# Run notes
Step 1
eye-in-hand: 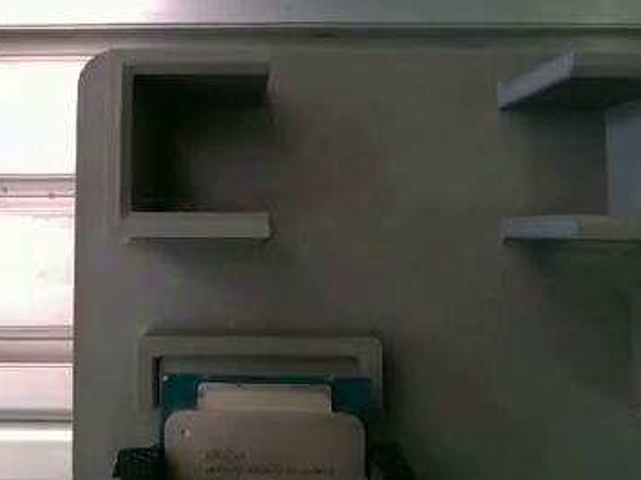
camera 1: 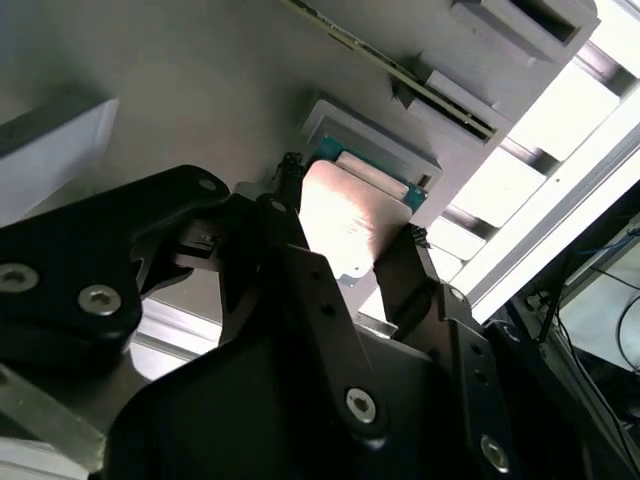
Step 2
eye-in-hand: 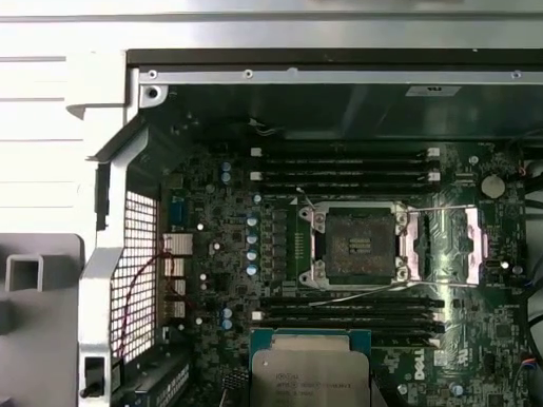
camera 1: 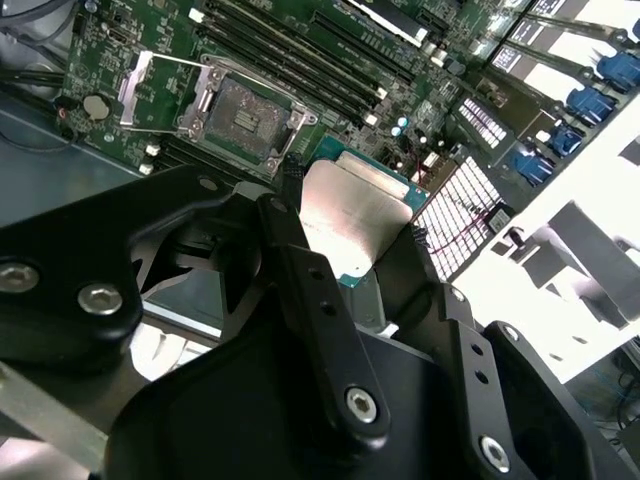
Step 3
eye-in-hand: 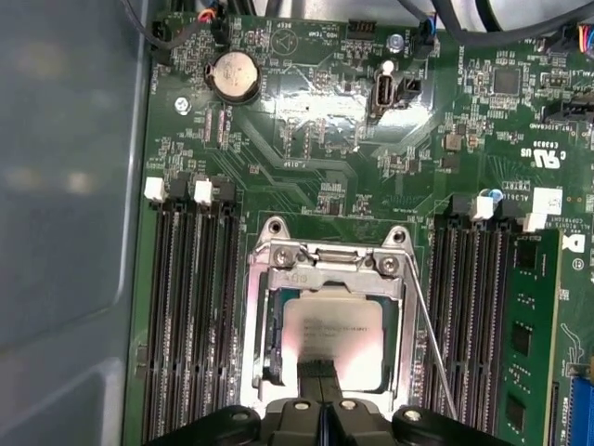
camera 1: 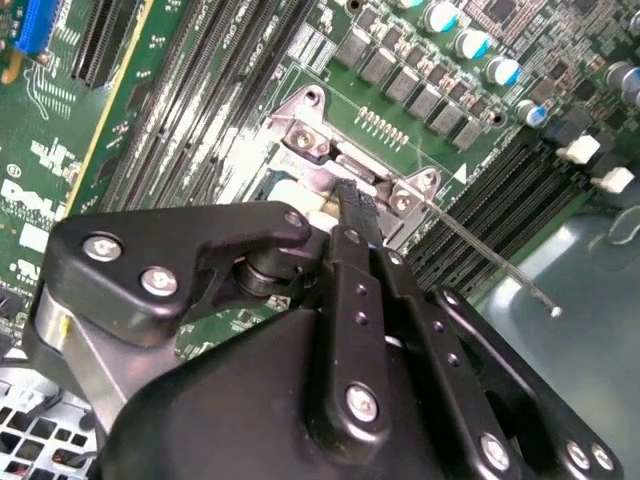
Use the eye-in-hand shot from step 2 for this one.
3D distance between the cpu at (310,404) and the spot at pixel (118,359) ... 12 cm
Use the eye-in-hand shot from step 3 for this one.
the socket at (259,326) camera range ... 16 cm
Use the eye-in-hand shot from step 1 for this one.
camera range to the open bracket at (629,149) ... 18 cm
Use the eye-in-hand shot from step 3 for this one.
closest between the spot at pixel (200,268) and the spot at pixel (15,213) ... The spot at pixel (15,213)
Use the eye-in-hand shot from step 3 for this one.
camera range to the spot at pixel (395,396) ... 16 cm
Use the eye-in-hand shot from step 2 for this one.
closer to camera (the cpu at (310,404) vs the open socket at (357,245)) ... The cpu
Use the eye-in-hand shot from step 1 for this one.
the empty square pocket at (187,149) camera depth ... 18 cm
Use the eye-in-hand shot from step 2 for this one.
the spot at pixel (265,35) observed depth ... 40 cm
